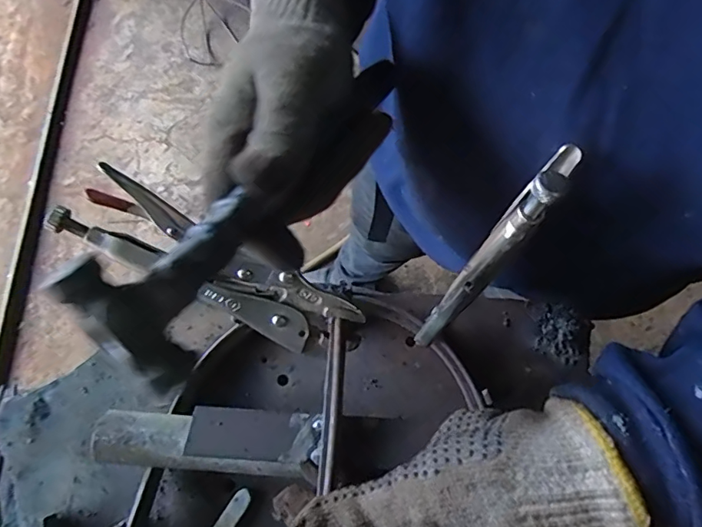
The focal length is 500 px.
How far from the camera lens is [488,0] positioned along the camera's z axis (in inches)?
8.48

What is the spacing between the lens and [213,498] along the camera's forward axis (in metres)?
0.348

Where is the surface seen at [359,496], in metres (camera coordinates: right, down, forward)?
(0.004, 0.101, 0.219)

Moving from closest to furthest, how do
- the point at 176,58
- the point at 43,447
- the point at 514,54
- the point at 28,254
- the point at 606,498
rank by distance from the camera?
the point at 606,498 < the point at 514,54 < the point at 43,447 < the point at 28,254 < the point at 176,58

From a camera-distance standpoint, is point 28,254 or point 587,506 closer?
point 587,506

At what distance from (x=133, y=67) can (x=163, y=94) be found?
0.443 ft

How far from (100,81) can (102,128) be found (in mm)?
155

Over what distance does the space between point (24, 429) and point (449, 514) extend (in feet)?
1.026

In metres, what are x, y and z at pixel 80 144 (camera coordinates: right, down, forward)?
(-0.729, -0.320, 1.359)

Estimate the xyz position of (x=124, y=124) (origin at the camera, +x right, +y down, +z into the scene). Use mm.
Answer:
(-619, -380, 1377)

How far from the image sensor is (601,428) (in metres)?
0.212

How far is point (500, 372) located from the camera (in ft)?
1.221

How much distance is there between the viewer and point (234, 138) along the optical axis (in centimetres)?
23.8

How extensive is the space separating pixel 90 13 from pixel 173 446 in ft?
5.193

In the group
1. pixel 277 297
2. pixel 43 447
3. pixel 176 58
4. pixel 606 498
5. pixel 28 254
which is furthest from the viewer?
pixel 176 58

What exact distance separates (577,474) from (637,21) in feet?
0.579

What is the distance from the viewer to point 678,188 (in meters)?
0.227

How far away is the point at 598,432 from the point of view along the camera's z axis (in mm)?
211

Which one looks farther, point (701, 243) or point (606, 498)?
point (701, 243)

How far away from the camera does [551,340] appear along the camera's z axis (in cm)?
37.3

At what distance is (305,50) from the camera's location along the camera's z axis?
0.231m

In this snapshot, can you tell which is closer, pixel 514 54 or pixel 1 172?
pixel 514 54

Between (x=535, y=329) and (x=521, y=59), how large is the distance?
0.699 feet
